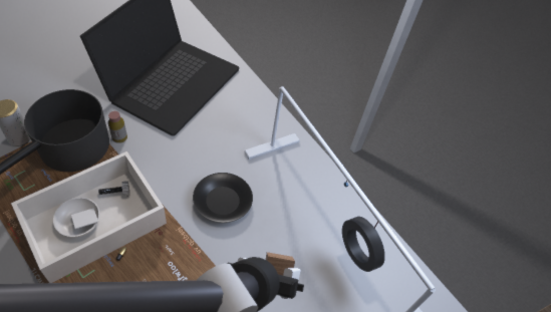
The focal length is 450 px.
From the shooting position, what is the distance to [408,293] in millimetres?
1058

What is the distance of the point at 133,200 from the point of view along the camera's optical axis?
3.672 feet

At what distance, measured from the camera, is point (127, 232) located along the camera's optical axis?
1.012m

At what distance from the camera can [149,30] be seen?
1380 mm

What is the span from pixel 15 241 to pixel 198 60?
782 millimetres

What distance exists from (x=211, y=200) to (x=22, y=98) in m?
0.686

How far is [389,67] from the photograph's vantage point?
190.8 cm

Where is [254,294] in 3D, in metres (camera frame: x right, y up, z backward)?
(-0.027, -0.170, -0.548)

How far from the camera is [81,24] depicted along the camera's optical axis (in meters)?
1.549

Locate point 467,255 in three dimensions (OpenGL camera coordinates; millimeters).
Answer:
(807, -427, -2024)

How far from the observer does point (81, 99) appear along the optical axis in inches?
47.65

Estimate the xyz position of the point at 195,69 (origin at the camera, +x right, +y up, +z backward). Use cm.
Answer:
(-25.9, 27.5, -144.0)

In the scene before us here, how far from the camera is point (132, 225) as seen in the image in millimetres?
1005

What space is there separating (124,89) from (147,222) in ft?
1.664

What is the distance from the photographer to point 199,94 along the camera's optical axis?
1.372 metres
